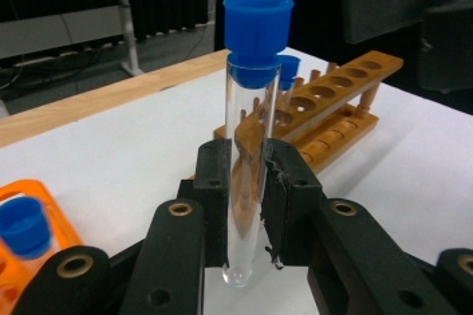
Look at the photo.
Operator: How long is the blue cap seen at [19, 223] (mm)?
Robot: 22
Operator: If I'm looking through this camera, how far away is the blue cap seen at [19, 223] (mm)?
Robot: 96
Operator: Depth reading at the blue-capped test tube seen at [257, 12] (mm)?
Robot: 53
